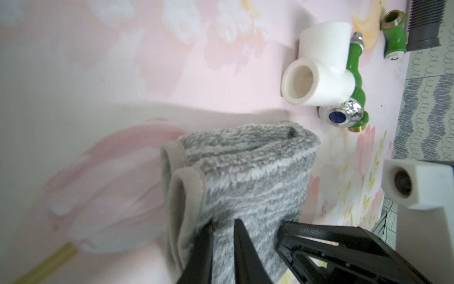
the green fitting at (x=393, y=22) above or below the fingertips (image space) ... above
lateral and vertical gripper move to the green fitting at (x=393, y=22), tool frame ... 26.6 cm right, then 12.8 cm up
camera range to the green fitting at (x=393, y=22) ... 24.9 cm
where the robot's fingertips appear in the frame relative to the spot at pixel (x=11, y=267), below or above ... above
